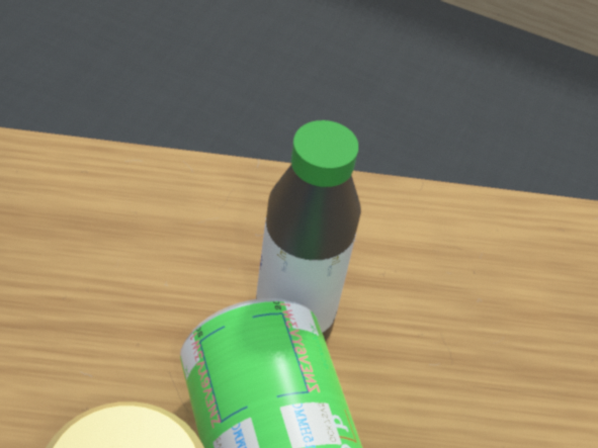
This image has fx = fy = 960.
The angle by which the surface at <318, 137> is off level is 0 deg.
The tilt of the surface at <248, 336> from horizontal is 13 deg.
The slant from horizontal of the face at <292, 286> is 90 deg.
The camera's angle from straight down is 40 deg.
